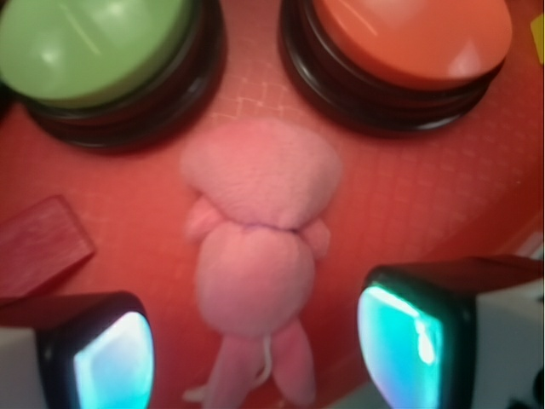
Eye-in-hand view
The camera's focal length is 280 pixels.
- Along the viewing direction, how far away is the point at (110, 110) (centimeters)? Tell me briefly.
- Estimated at 8.7 centimeters.
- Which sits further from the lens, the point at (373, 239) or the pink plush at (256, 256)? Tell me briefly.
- Probably the point at (373, 239).
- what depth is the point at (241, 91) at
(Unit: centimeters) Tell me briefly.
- That's 11.1 centimeters.
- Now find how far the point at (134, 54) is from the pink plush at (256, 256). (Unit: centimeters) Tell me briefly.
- I get 6.9 centimeters.
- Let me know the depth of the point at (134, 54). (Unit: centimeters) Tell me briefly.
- Somewhere near 8.0 centimeters.
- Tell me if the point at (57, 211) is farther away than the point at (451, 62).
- yes
